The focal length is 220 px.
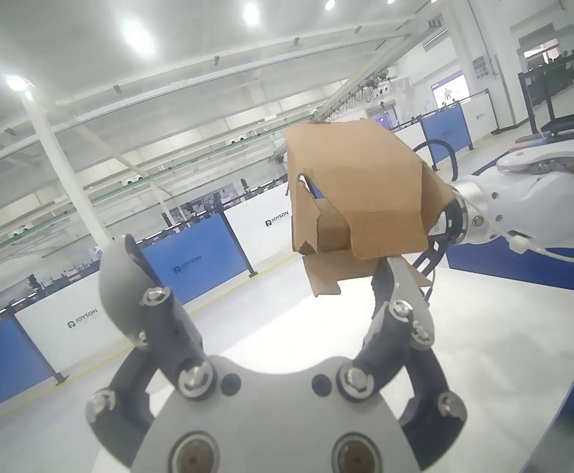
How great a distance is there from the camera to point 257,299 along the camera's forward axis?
2.535 metres

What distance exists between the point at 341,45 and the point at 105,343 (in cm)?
743.5

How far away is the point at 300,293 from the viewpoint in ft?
7.246

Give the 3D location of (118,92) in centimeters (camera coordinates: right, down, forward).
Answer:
(-303.9, -270.6, 382.0)

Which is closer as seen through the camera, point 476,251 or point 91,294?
point 476,251

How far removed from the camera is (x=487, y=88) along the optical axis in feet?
13.587

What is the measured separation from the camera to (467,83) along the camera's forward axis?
173.43 inches

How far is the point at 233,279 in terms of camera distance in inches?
132.07

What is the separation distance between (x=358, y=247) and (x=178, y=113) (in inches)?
238.73

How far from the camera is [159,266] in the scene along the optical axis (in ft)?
9.851

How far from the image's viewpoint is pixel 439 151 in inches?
161.63

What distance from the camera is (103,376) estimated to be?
2382mm

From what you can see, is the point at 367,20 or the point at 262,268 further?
the point at 367,20

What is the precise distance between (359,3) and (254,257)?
18.385 ft

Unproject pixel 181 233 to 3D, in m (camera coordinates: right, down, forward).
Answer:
(-1.373, -0.043, 3.015)

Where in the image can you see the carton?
[359,187]

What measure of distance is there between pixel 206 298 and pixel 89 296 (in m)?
1.544
